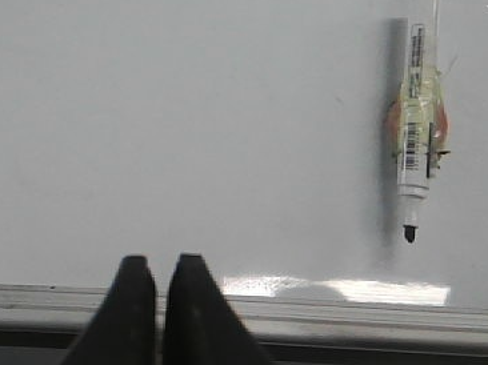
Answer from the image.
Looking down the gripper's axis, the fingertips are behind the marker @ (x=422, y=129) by 19.5 cm.
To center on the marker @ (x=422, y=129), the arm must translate right.
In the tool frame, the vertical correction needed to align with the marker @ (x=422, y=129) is 4.5 cm down.
